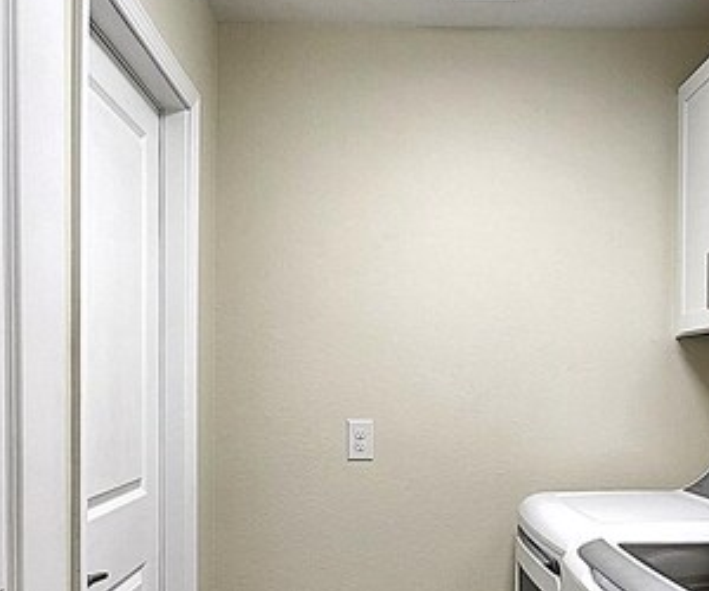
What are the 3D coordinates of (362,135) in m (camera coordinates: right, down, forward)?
(0.03, -0.47, 3.14)

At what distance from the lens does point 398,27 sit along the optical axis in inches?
124

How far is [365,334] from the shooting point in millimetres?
3092

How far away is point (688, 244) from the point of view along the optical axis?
2.91 metres

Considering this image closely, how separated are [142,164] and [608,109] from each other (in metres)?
1.39

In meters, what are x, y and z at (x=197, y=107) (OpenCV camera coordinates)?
(-0.41, -0.49, 2.82)

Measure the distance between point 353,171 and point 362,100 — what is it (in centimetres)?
21

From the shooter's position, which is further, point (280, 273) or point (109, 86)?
point (280, 273)

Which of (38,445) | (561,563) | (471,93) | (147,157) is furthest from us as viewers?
(471,93)

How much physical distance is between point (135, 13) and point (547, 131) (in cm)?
140

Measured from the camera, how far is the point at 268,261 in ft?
10.2

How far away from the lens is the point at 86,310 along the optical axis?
1.91 meters

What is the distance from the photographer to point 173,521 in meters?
2.70

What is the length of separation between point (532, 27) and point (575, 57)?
16 centimetres

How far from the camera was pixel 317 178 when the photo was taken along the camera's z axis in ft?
10.3

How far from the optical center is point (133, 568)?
2406 mm

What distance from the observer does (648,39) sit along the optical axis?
10.3 ft

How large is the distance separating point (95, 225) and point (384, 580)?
145 centimetres

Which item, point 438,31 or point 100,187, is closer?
point 100,187

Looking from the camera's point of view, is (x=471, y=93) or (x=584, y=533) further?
(x=471, y=93)

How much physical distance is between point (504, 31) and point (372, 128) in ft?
1.59

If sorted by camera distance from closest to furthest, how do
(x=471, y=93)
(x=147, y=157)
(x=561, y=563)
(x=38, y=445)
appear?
(x=38, y=445)
(x=561, y=563)
(x=147, y=157)
(x=471, y=93)

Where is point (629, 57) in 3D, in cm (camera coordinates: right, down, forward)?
(82, -70, 313)
